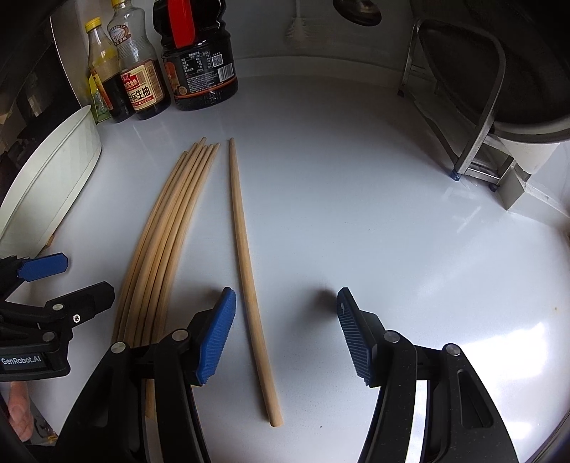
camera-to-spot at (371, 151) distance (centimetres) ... 18.9
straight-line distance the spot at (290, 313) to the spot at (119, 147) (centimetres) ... 32.6
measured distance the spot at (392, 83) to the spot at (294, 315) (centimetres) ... 40.2
